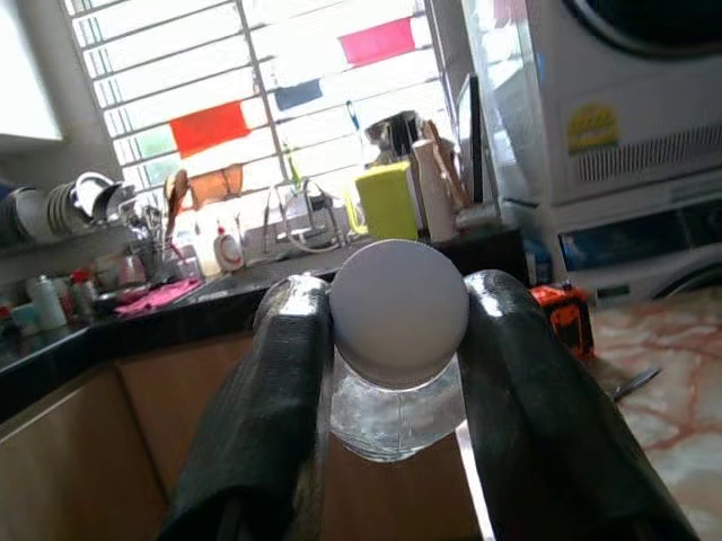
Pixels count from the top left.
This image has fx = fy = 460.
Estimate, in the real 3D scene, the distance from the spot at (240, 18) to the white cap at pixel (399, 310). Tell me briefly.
About 1643 millimetres apart.
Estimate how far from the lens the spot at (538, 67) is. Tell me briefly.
791 millimetres.
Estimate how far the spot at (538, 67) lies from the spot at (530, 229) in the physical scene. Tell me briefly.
I get 349 millimetres.
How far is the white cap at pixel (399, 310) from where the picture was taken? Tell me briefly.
The white cap at pixel (399, 310) sits about 89 millimetres away.
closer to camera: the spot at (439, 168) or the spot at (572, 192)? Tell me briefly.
The spot at (572, 192) is nearer.
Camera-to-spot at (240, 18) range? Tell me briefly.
Maybe 1458 millimetres.
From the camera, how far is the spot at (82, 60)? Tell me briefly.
Maybe 1553 millimetres.
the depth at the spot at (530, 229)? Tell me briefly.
That's 1009 millimetres.
